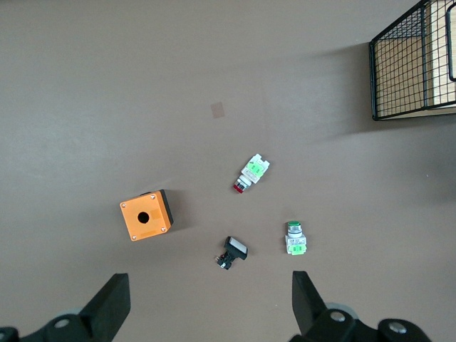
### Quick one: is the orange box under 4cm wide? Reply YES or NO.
NO

